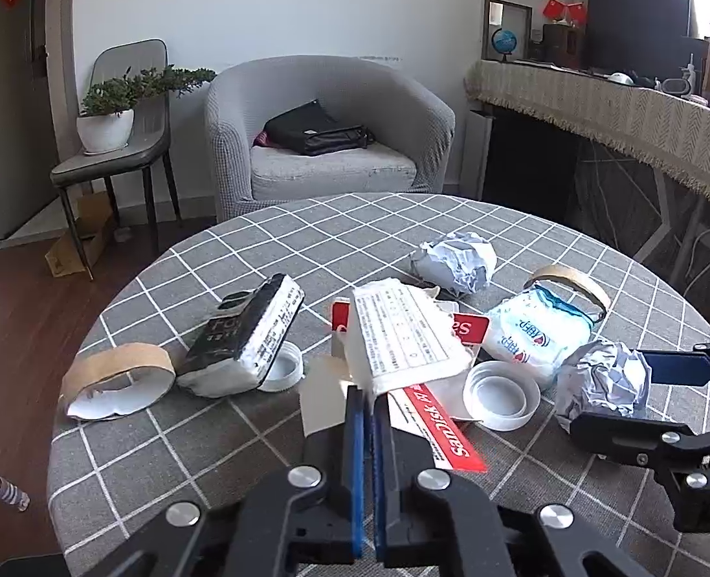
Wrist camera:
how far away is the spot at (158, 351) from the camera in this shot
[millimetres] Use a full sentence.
Looking through the camera, the spot at (158, 351) is about 193mm away.
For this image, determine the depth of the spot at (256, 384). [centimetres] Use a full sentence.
Looking through the camera, the spot at (256, 384) is about 17.7cm away.
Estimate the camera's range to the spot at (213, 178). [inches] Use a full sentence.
From where the picture was taken, the spot at (213, 178) is about 39.2in away.
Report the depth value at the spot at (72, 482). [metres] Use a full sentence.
The distance from the camera to the spot at (72, 482) is 0.140m.
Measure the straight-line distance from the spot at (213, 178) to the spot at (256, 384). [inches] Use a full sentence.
A straight line from the spot at (213, 178) to the spot at (256, 384) would be 37.3in long.
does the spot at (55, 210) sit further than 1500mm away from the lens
yes
